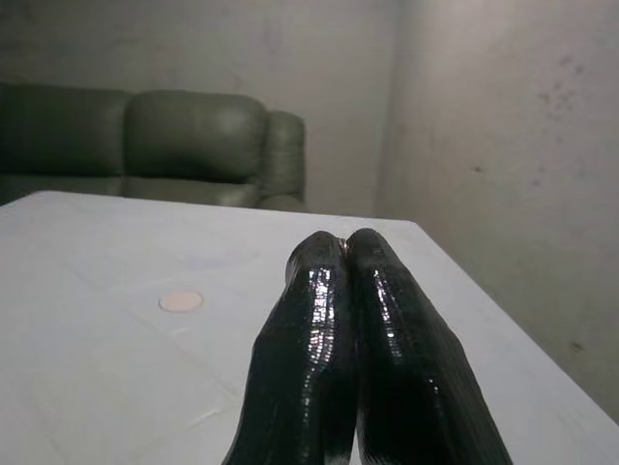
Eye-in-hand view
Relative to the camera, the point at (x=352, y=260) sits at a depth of 8.5 centimeters.
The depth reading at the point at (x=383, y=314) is 6.7 centimeters.
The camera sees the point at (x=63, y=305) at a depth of 41.4 centimeters.
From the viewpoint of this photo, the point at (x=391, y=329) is 6.5 centimeters away.
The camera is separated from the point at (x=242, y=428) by 5.7 centimeters.
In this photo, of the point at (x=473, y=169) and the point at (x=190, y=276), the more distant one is the point at (x=473, y=169).
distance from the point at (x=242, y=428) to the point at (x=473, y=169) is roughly 92.6 centimeters
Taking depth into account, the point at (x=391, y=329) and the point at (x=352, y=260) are 2.3 centimeters apart.
